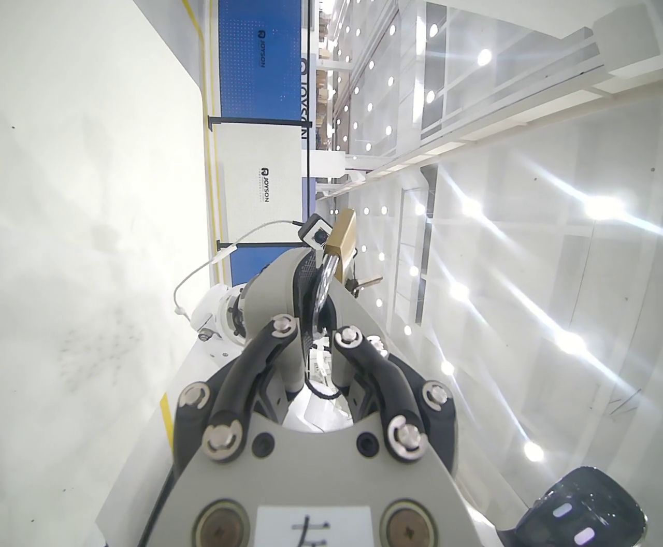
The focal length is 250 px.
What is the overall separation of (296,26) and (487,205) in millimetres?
4226

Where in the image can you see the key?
[369, 282]

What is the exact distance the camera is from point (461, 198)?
4.975 metres

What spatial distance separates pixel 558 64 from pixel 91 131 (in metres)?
5.999

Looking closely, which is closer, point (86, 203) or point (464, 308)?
point (86, 203)

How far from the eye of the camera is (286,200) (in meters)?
3.046

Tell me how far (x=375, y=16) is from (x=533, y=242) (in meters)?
6.221

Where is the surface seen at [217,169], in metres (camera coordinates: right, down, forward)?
(-1.231, -1.229, 2.883)

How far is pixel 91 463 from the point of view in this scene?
24.5 centimetres

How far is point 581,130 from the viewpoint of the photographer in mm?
3425

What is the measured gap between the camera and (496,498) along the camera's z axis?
14.661 feet

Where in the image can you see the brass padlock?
[344, 233]

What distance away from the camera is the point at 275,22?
2511 mm

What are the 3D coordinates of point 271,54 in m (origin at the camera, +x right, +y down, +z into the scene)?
(-0.559, -2.400, 2.597)

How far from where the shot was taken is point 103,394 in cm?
27.0

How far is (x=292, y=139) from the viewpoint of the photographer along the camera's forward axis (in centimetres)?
286.8

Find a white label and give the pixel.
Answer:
(314, 526)

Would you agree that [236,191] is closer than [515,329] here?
Yes

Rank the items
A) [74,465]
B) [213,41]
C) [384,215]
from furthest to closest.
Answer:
[384,215] > [213,41] > [74,465]

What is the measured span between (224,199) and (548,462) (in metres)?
6.342
